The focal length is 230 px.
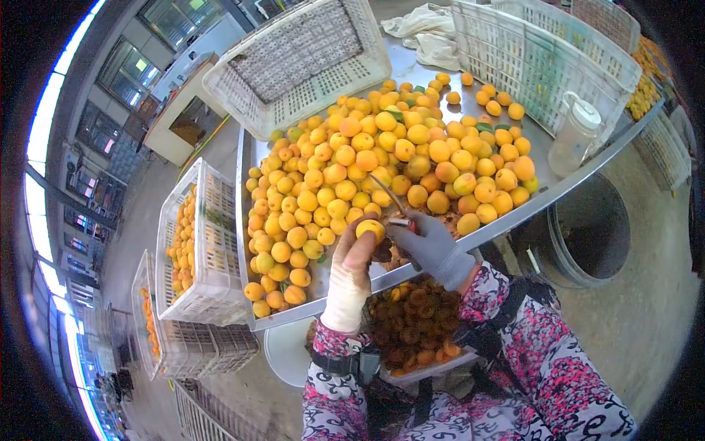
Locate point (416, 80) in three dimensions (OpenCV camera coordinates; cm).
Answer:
(16.8, -45.4, 60.9)

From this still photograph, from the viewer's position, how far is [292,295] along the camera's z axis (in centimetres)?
44.6

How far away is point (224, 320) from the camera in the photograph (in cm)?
65.0

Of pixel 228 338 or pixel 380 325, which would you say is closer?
pixel 380 325

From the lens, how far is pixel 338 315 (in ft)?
0.951

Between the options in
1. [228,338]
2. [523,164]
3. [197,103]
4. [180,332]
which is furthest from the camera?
[197,103]

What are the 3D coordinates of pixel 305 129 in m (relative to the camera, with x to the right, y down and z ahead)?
(-0.178, -0.276, 0.618)

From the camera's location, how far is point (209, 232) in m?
0.540

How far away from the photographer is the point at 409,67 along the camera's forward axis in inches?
24.76

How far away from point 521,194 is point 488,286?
23.8 cm

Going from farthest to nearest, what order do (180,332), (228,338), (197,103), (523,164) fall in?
(197,103), (228,338), (180,332), (523,164)

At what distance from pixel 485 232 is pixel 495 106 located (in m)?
0.352

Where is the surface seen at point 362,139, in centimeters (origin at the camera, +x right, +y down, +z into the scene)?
(-0.4, -16.9, 44.2)

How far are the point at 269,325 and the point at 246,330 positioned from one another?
2.029 feet

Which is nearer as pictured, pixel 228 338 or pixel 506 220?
pixel 506 220

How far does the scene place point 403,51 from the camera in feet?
2.236

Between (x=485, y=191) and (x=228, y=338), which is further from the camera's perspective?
(x=228, y=338)

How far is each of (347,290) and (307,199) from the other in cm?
26.1

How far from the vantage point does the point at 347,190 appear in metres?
0.462

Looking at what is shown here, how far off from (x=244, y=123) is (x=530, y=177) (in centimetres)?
80.6

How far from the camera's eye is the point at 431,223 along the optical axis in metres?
0.273

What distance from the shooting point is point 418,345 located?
48.0 cm

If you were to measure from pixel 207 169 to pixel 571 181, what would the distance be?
105.7 centimetres
